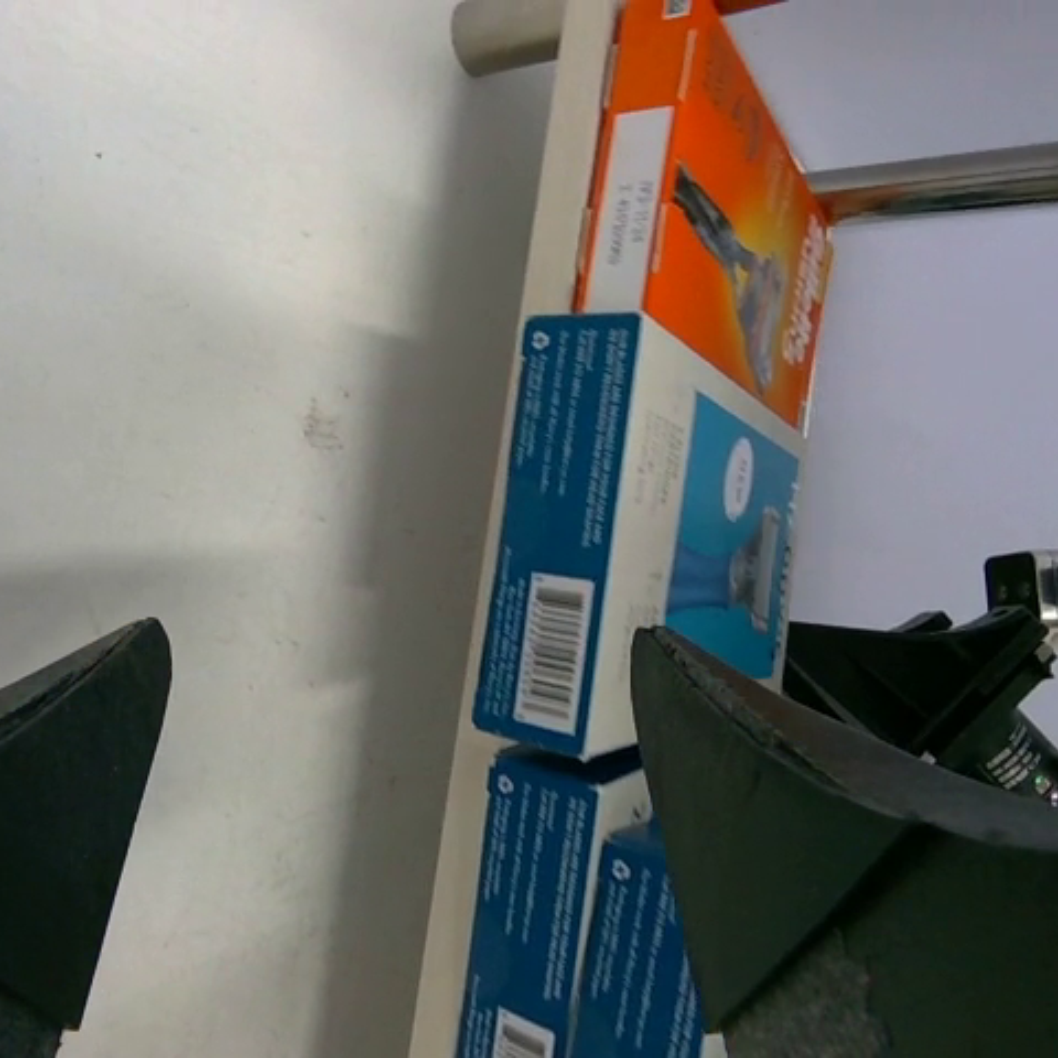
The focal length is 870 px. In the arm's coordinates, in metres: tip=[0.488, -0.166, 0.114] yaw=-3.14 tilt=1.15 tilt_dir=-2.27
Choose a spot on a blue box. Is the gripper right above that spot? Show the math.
Blue box: pixel (646, 532)
Going straight down, the gripper lands at: (75, 580)
Error right in the picture ~ 0.103 m
Error up in the picture ~ 0.009 m
Picture right, in the arm's axes = (cos(yaw), sin(yaw)) = (cos(-3.14), sin(-3.14)) = (-1.000, -0.002)
Picture up, in the arm's axes = (-sin(yaw), cos(yaw)) = (0.002, -1.000)
Move = error right * picture right + error up * picture up = 0.103 * (-1.000, -0.002) + 0.009 * (0.002, -1.000) = (-0.103, -0.009) m
Goal = tip + move = (0.488, -0.166) + (-0.103, -0.009) = (0.385, -0.175) m
Distance to move = sqrt((-0.103)**2 + (-0.009)**2) = 0.103 m
Lined up (within 0.02 m)? 0.103 >= 0.02, so no
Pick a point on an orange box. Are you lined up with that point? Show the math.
Orange box: pixel (713, 186)
Going straight down, the gripper lands at: (75, 580)
Error right in the picture ~ 0.159 m
Error up in the picture ~ 0.112 m
Picture right, in the arm's axes = (cos(yaw), sin(yaw)) = (cos(-3.14), sin(-3.14)) = (-1.000, -0.002)
Picture up, in the arm's axes = (-sin(yaw), cos(yaw)) = (0.002, -1.000)
Move = error right * picture right + error up * picture up = 0.159 * (-1.000, -0.002) + 0.112 * (0.002, -1.000) = (-0.159, -0.112) m
Goal = tip + move = (0.488, -0.166) + (-0.159, -0.112) = (0.329, -0.278) m
Distance to move = sqrt((-0.159)**2 + (-0.112)**2) = 0.194 m
Lined up (within 0.02 m)? 0.194 >= 0.02, so no
